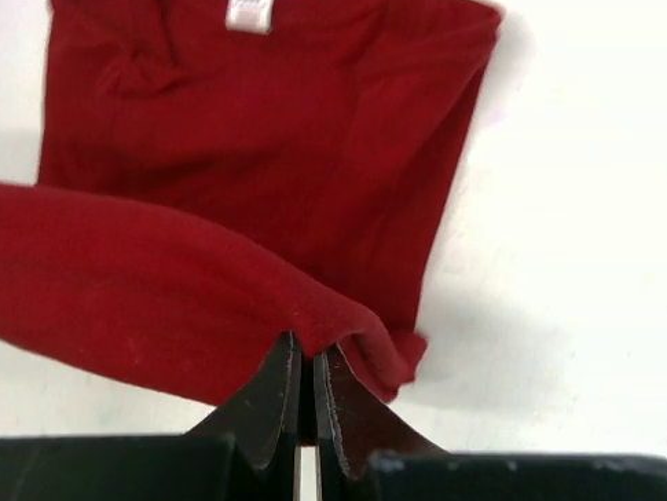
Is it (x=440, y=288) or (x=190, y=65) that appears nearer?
(x=440, y=288)

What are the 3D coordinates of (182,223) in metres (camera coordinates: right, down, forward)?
(-0.049, -0.009, 0.174)

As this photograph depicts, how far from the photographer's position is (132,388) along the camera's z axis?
341mm

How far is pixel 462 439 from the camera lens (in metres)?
0.291

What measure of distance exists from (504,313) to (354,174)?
0.109 meters

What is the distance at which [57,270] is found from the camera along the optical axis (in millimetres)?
183

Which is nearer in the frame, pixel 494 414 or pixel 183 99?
pixel 494 414

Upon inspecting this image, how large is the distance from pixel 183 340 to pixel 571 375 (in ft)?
0.671

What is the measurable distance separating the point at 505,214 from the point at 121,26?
259 millimetres

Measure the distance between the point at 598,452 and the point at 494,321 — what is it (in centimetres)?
26.7

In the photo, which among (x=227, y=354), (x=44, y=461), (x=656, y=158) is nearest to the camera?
(x=44, y=461)

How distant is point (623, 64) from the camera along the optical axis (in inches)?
11.05

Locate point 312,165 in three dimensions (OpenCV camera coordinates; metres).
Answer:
(-0.012, -0.047, 0.307)

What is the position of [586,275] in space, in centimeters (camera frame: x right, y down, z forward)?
(12.9, 1.3, 28.0)

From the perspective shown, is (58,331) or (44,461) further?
(58,331)

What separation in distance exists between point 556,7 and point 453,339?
0.594ft

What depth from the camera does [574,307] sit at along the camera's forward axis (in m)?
0.281

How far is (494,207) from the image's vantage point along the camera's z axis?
292 mm

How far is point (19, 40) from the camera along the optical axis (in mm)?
371

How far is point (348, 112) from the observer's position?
304 millimetres

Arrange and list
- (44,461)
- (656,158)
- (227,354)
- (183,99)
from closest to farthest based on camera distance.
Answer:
(44,461)
(227,354)
(656,158)
(183,99)

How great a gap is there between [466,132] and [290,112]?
0.098 meters

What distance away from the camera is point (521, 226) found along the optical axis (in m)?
0.289
